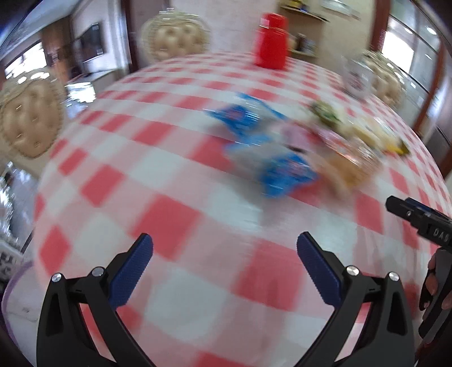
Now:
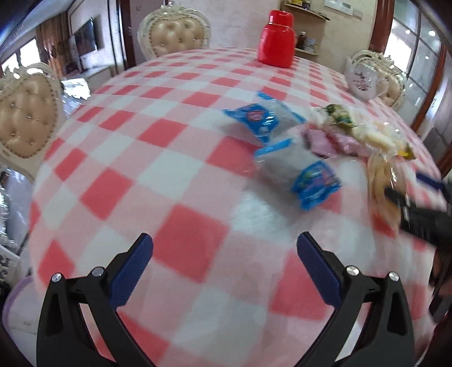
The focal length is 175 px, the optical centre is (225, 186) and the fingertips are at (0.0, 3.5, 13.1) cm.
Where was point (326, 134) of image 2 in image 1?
[310, 131]
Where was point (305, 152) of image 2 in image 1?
[280, 146]
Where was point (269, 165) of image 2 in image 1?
[245, 159]
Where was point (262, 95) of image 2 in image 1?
[245, 96]
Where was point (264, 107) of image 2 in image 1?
[245, 108]
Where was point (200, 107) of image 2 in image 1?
[191, 110]
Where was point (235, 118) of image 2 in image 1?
[218, 118]
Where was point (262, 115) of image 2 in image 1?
[242, 115]
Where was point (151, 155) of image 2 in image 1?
[142, 153]
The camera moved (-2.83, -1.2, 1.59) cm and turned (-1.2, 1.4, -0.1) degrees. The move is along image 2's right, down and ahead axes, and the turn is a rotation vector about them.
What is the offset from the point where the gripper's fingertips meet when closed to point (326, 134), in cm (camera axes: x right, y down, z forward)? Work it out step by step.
Same point in image 1: (310, 131)
Lens distortion: too large to triangulate
Depth by eye: about 23.4 cm
Right of the camera: about 16.1 cm
Down from the camera: about -8.2 cm
From the fingertips = (right, down, depth) - fingertips = (16.1, -8.2, 23.4) - (0.0, 3.5, 13.1) = (16.1, -11.7, 10.3) cm
Between the fingers? no
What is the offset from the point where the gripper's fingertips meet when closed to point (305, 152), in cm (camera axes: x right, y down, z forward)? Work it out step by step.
Same point in image 1: (280, 146)
Lens distortion: too large to triangulate
Depth by eye: about 17.1 cm
Right of the camera: about 8.6 cm
Down from the camera: about -3.6 cm
From the fingertips = (right, down, depth) - fingertips = (8.6, -3.6, 17.1) - (0.0, 3.5, 13.1) = (8.6, -7.1, 4.0) cm
Between the fingers? no
